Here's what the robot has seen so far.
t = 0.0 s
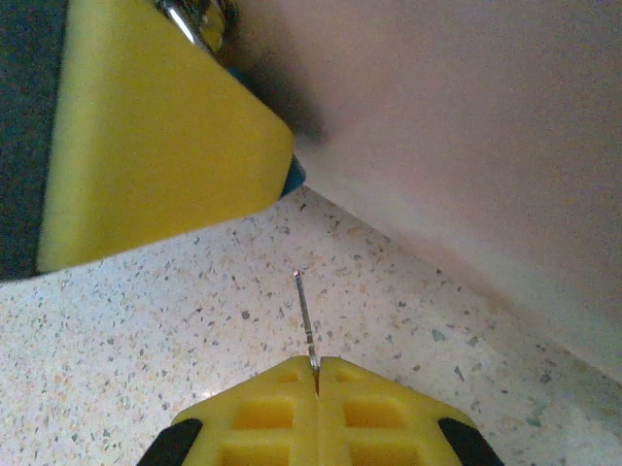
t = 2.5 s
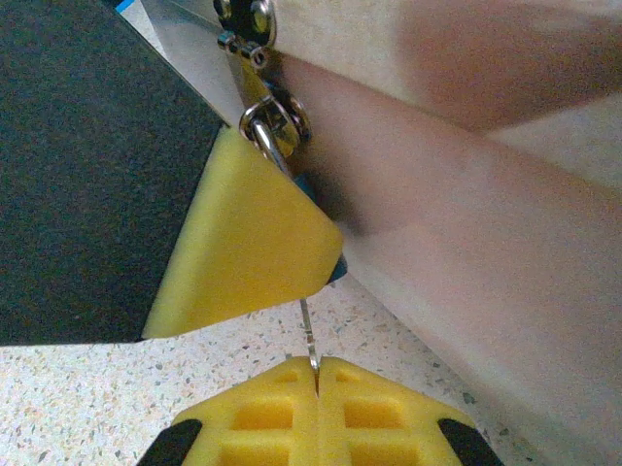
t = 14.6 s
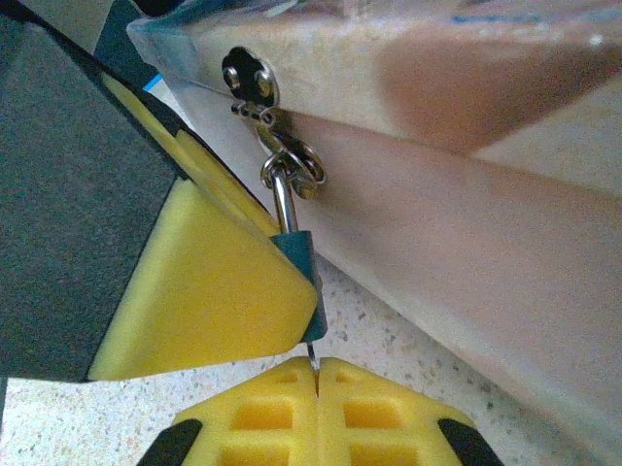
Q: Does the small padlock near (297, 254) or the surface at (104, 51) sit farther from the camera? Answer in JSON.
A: {"value": "surface at (104, 51)"}
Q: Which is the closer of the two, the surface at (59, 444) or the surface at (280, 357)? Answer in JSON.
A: {"value": "surface at (280, 357)"}
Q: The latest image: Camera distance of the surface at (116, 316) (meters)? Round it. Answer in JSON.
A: {"value_m": 0.06}
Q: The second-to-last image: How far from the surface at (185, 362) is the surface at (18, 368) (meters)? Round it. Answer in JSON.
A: {"value_m": 0.13}
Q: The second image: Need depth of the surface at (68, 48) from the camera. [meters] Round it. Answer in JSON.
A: {"value_m": 0.05}
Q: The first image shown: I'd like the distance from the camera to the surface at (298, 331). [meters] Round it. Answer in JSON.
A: {"value_m": 0.14}
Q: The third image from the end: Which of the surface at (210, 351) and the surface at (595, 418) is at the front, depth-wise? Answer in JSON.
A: {"value": "surface at (595, 418)"}
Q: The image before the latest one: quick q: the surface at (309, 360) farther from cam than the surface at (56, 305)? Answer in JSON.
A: {"value": true}
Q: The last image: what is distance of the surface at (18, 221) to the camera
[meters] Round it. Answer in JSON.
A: {"value_m": 0.06}
